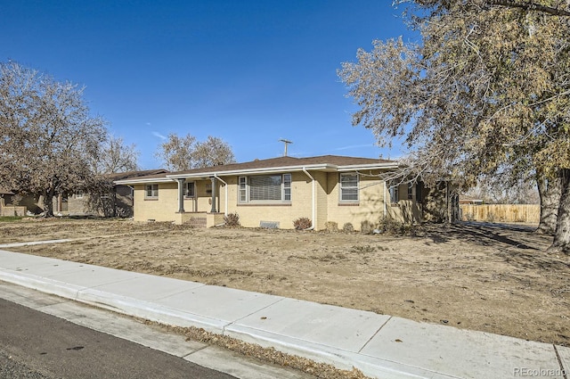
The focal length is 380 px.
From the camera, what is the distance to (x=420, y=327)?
4762 mm

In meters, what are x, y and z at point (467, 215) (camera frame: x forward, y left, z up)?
(29.23, -14.18, -2.01)

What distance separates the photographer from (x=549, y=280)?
24.0ft

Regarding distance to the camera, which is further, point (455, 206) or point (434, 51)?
point (455, 206)

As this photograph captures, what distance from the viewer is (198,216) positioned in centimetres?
2173

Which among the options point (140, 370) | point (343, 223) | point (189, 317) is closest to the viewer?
point (140, 370)

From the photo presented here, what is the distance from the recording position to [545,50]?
25.8 ft

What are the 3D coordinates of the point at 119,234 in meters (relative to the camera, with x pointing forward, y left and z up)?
(17.47, 7.69, -2.07)

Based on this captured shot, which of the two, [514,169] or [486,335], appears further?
[514,169]

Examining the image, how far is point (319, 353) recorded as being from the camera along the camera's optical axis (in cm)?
410

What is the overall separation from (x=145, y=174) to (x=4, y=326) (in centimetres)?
3141

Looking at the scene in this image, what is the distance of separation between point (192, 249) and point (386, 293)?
24.4 feet

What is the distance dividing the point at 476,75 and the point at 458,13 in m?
1.47

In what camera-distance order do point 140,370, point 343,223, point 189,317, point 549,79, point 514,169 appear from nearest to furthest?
point 140,370 < point 189,317 < point 549,79 < point 514,169 < point 343,223

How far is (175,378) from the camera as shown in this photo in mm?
3719

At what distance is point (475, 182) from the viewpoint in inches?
394

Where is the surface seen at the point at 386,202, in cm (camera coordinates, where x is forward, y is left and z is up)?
(1667, -453, -59)

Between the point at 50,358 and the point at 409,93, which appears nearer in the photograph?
the point at 50,358

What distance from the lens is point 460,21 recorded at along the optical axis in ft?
27.4

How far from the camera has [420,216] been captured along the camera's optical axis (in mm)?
20094

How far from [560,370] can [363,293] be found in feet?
10.4

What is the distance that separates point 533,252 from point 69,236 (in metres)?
17.5

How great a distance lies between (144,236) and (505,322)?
47.0 feet
